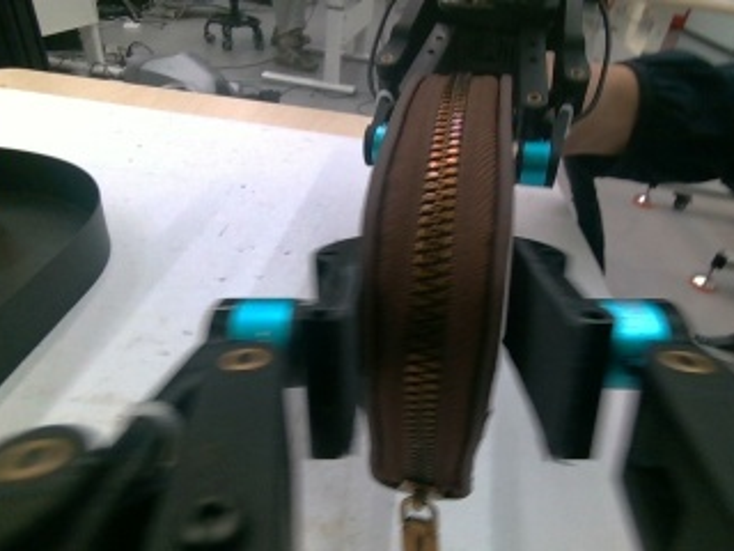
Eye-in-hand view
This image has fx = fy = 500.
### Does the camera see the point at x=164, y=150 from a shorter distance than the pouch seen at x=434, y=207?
no

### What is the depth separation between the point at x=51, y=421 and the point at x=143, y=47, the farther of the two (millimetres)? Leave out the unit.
2531

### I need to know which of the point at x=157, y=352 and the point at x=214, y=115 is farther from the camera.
point at x=214, y=115

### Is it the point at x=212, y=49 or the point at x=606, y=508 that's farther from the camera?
point at x=212, y=49

